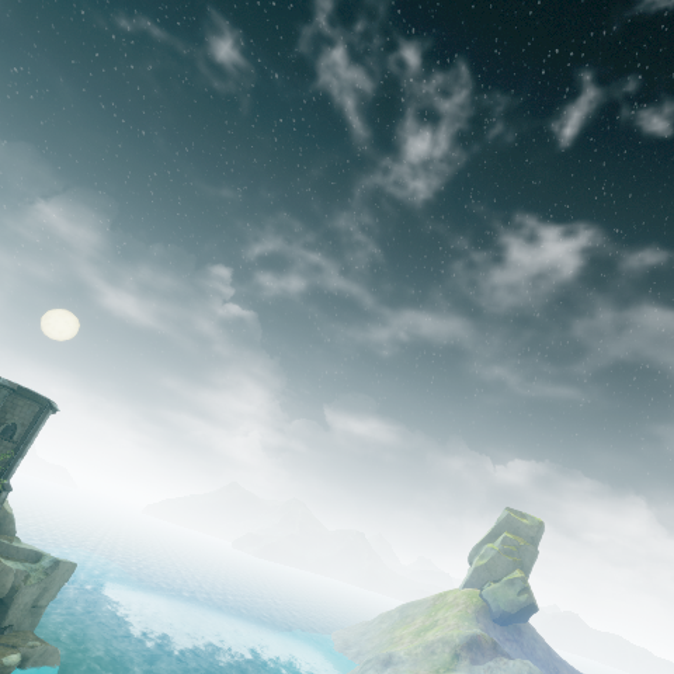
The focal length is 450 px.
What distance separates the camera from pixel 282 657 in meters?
58.7

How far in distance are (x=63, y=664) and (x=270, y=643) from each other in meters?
26.7

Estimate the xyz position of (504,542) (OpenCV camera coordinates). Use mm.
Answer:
(26111, 31974, 63984)

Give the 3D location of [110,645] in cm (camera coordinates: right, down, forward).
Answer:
(-2770, 3884, 5573)

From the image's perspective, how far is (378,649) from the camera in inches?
2136

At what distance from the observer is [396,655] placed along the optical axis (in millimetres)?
41832

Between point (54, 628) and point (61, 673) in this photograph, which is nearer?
point (61, 673)

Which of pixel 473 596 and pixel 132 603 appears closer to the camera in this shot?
pixel 473 596

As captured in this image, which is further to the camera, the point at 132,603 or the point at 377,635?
the point at 132,603

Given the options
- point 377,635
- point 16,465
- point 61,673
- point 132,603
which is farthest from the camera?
point 132,603

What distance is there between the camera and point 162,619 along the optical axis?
222 feet

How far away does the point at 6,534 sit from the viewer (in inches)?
1316

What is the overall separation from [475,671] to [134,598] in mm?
60960

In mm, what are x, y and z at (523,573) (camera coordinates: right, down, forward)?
(27513, 34952, 60288)

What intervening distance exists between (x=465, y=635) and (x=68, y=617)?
5957cm

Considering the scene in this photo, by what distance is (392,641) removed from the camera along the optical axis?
180 feet

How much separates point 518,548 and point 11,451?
63604mm

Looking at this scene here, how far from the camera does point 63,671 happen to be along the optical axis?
4775 cm

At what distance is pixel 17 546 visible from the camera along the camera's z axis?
32428 mm

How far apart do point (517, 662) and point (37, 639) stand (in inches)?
1600

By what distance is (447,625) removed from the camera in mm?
51635

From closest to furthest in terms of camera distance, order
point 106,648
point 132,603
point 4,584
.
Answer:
point 4,584 < point 106,648 < point 132,603

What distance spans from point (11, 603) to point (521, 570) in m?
60.5
